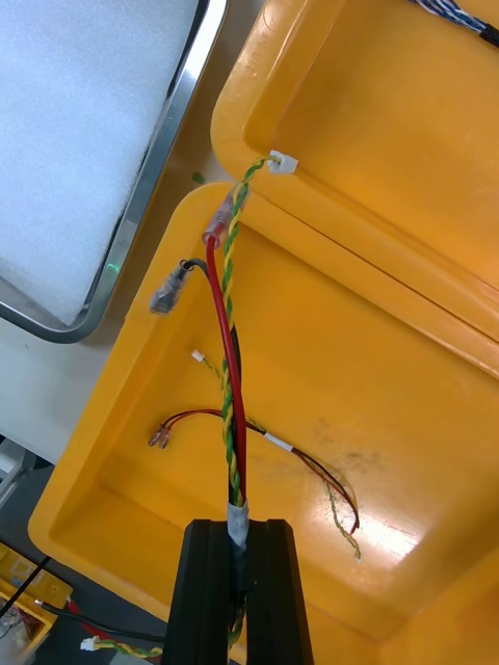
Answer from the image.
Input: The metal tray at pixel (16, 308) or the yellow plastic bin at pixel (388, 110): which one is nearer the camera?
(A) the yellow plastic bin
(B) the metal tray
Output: A
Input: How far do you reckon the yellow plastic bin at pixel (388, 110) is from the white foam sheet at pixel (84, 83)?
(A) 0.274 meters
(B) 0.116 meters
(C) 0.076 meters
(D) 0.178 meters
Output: D
